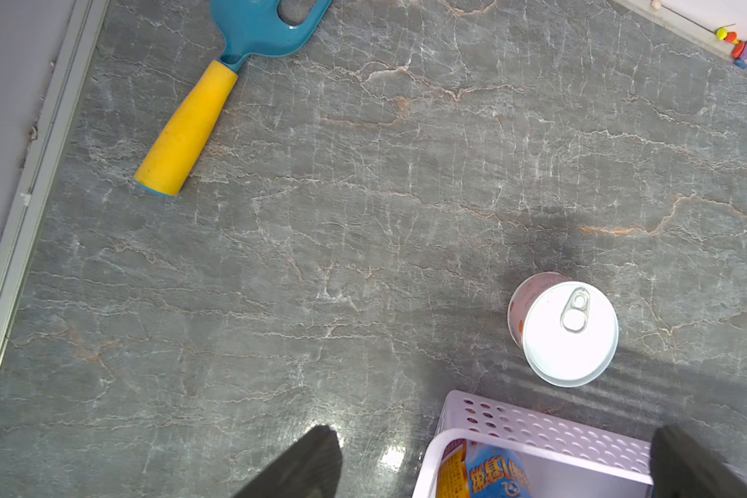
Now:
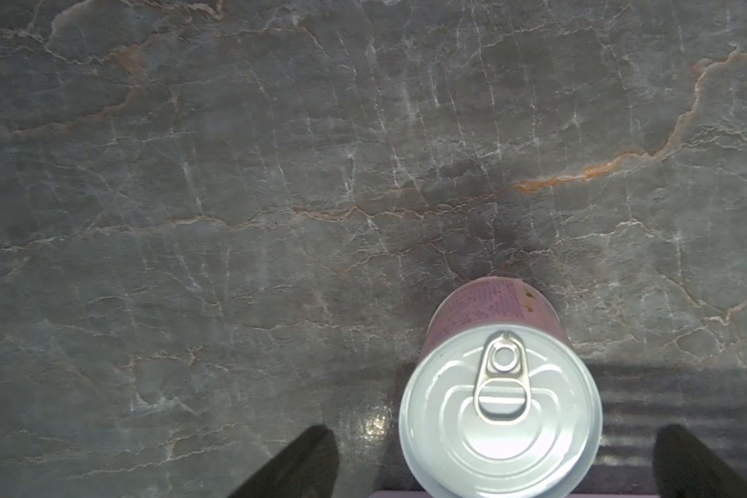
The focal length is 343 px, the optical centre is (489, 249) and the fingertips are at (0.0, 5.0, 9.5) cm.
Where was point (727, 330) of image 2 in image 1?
[670, 338]
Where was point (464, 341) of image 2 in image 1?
[562, 287]
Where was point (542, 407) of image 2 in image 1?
[591, 330]
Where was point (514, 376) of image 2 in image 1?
[582, 311]
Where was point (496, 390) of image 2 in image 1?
[572, 316]
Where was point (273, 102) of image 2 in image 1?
[469, 148]
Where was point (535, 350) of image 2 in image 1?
[594, 301]
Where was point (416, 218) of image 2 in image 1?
[523, 229]
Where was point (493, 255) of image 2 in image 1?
[558, 261]
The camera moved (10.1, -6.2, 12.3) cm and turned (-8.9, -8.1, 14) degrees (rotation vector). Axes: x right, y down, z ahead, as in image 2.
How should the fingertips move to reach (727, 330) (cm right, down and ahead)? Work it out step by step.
In image 1: (670, 338)
Lens distortion: small
Corrected for the turn = (670, 338) rotated by (8.9, 8.1, -14) degrees = (744, 233)
Parallax in y = 233 - 330 = -97 px
Pixels from centre = 233 - 249 = -16 px
Depth = (focal length × move down - pixels from centre × move ahead) / parallax = (343 × (-6.2) - (-16) × 12.3) / (-97) = (-2126.6 - (-196.8)) / (-97) = -1929.8 / (-97) = 19.9 cm
Right of the camera ≈ 13.9 cm
Down from the camera ≈ 4.4 cm
From the fingertips = (right, down, depth) - fingertips = (13.9, 4.4, 19.9) - (0.0, 5.0, 9.5) = (13.9, -0.6, 10.4) cm
Is that point where the fingertips would close? no
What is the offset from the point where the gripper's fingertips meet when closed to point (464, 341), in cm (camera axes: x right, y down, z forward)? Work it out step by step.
In image 1: (562, 287)
Lens distortion: small
Corrected for the turn = (562, 287) rotated by (8.9, 8.1, -14) degrees = (615, 209)
Parallax in x = 615 - 464 = 151 px
Pixels from centre = 615 - 489 = 126 px
Depth = (focal length × move right - pixels from centre × move ahead) / parallax = (343 × 10.1 - 126 × 12.3) / 151 = (3464.3 - 1549.8) / 151 = 1914.5 / 151 = 12.7 cm
Right of the camera ≈ -0.9 cm
Down from the camera ≈ 3.2 cm
From the fingertips = (right, down, depth) - fingertips = (-0.9, 3.2, 12.7) - (0.0, 5.0, 9.5) = (-0.9, -1.8, 3.2) cm
Is that point where the fingertips would close? no
